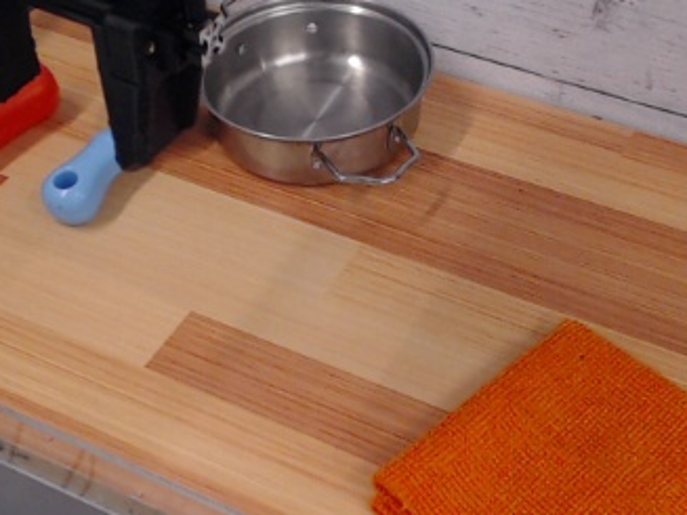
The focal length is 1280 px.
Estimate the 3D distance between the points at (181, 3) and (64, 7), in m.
0.038
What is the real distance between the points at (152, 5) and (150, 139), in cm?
3.8
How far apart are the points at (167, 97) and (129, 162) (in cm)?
2.0
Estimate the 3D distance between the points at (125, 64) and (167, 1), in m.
0.019
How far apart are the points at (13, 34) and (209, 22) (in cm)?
8.2
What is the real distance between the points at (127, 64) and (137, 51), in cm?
0.6
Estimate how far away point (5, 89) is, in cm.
36.7
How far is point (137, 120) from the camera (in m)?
0.323
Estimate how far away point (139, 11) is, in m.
0.305
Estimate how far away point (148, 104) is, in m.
0.318
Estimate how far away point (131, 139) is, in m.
0.330
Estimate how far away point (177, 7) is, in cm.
31.1
